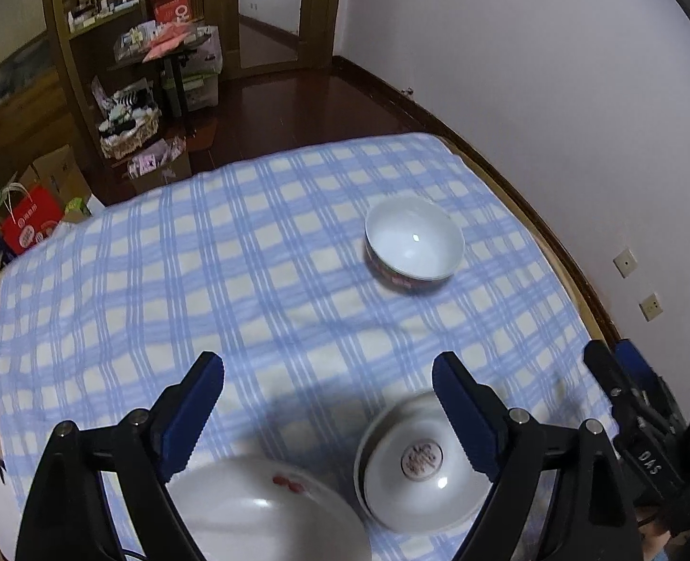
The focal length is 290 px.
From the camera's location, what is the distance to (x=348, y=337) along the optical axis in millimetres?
278

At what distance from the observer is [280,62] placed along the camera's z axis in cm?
153.8

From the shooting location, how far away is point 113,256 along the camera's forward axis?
295 mm

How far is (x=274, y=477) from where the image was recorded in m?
0.200

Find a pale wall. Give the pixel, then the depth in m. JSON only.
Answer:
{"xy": [524, 60], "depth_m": 0.724}

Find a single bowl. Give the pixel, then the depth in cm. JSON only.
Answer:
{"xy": [414, 244], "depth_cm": 34.7}

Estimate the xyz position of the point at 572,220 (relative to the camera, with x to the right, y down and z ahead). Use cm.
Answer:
(88.8, -22.4, 87.4)

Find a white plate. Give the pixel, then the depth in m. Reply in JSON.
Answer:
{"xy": [266, 523], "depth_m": 0.188}

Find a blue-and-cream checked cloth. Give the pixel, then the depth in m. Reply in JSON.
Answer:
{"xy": [256, 270], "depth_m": 0.318}

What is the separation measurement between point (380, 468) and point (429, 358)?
123 mm

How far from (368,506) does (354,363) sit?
13.2cm

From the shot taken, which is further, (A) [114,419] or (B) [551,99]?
(B) [551,99]

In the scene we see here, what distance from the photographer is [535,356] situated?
304mm

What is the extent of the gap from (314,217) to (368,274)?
0.100 metres

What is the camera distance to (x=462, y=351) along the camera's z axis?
0.967 feet

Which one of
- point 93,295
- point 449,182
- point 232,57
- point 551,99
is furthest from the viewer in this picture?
point 232,57

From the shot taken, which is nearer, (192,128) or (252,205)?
(252,205)

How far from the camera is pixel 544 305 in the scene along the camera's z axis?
0.351 m

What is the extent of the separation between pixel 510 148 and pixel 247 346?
49.07 inches

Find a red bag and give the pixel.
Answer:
[30,225]

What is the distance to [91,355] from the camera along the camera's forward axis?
9.10 inches

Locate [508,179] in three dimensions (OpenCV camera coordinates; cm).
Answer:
(71.7, -43.0, 108.2)
